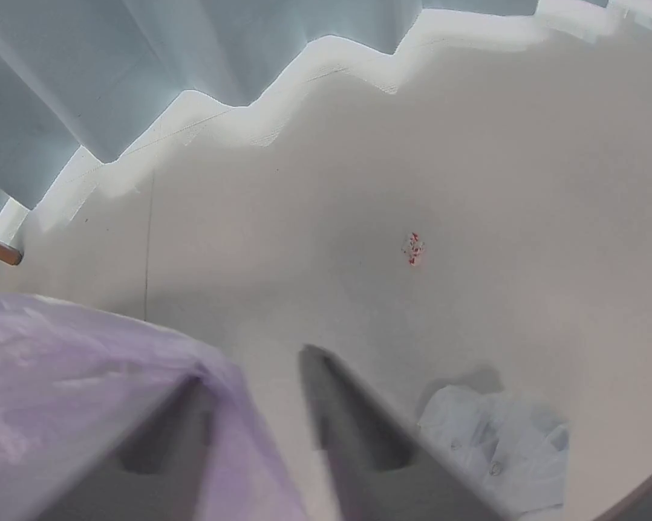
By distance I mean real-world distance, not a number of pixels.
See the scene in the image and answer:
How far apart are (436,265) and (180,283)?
23.7 centimetres

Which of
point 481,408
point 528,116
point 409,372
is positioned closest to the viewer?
point 481,408

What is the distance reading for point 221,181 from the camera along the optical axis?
0.327m

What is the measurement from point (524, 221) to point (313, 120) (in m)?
0.245

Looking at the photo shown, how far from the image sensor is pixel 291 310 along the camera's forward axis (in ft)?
0.895

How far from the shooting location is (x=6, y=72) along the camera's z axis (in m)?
0.227

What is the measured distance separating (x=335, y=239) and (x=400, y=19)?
0.285 m

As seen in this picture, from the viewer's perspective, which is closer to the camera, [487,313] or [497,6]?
[487,313]

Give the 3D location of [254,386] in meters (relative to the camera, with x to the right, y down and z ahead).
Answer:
(-0.057, 0.108, 0.258)

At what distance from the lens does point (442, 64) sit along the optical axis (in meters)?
0.350

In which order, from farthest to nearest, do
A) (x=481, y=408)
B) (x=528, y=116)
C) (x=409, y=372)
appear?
(x=528, y=116)
(x=409, y=372)
(x=481, y=408)

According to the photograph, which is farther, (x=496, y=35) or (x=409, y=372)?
(x=496, y=35)

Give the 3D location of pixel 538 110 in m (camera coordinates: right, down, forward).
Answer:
(0.249, -0.155, 0.304)

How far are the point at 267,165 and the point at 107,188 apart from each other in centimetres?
23.1

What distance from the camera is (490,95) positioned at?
0.322 meters

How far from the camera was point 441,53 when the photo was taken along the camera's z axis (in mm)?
359

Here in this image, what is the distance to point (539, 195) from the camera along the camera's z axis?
27.1cm

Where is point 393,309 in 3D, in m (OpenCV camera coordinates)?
(0.055, 0.040, 0.260)

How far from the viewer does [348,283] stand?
0.891ft

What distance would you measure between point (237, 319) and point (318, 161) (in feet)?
0.582

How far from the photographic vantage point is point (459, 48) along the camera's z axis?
1.175ft

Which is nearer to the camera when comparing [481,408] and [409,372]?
[481,408]

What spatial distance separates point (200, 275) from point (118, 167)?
22.9 centimetres
